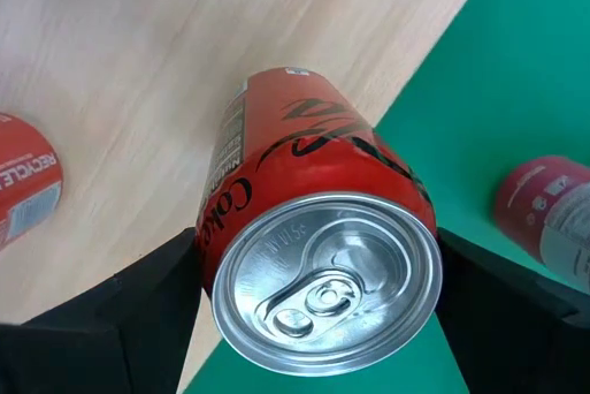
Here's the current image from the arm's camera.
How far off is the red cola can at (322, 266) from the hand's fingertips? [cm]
1.9
